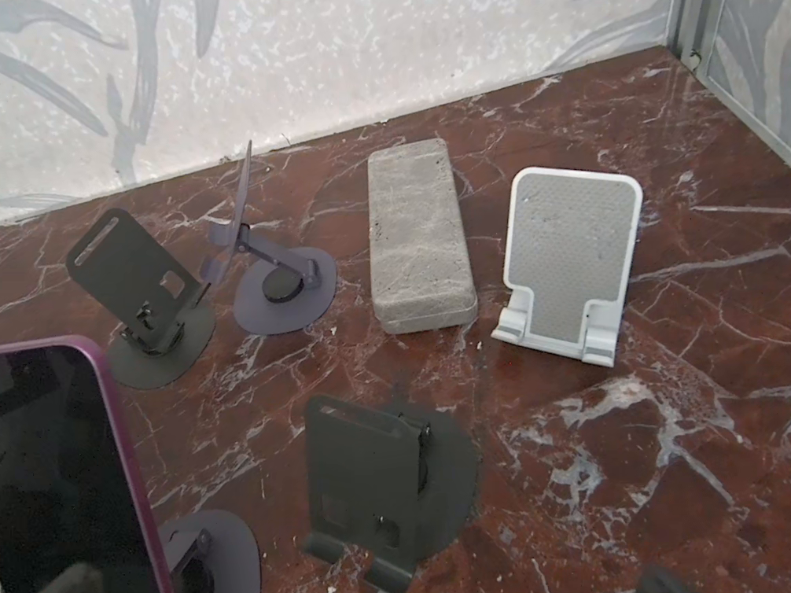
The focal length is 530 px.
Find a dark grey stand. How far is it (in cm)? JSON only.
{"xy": [120, 266], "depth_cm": 34.9}
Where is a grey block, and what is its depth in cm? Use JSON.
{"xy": [424, 295], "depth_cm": 33.7}
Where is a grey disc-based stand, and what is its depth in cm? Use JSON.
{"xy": [392, 465], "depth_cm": 23.5}
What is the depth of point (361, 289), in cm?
39.8
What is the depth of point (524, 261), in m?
0.31
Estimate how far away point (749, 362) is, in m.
0.30
